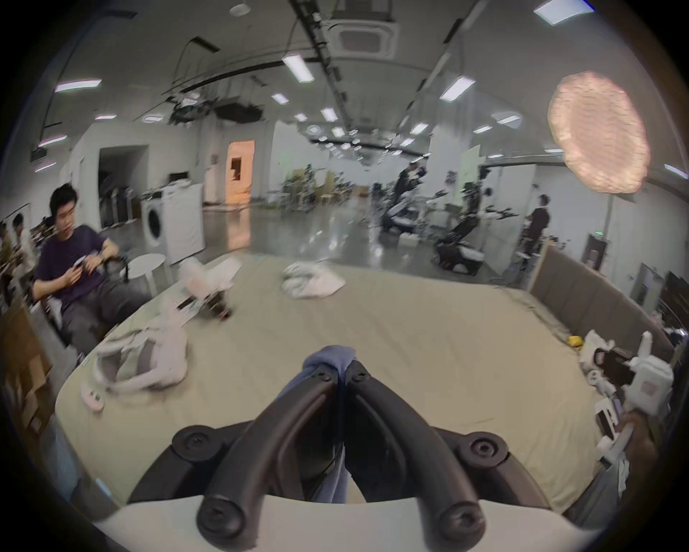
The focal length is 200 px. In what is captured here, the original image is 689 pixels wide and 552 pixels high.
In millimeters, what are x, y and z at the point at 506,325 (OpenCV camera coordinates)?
(694, 211, 680)

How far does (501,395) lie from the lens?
0.38 m

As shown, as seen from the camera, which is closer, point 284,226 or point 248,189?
point 284,226

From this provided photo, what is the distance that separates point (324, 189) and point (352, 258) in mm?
4453

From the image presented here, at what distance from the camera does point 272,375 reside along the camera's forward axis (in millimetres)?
418

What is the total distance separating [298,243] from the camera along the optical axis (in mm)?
3020

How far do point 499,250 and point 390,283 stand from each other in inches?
109.77

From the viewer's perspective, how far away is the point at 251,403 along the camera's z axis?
13.41 inches

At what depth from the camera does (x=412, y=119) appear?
520.1cm

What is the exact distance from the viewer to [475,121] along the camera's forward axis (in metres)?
4.37

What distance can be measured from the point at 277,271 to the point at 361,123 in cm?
690.6

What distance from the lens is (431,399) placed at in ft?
1.30

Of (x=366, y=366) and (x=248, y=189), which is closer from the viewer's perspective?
(x=366, y=366)

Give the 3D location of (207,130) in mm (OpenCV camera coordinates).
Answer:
(-4505, -4786, 4498)

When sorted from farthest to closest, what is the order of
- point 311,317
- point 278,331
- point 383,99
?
point 383,99, point 311,317, point 278,331

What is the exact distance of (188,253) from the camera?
1.90m

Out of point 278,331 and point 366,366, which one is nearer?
point 366,366

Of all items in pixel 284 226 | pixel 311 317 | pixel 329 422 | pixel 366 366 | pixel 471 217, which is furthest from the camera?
pixel 284 226

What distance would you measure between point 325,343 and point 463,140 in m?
6.50

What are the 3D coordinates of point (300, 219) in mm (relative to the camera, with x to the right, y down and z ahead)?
(-1016, -1310, 4490)

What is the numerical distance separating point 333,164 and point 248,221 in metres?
3.41

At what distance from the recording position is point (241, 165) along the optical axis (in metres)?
5.60

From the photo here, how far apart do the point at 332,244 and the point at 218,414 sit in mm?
2963
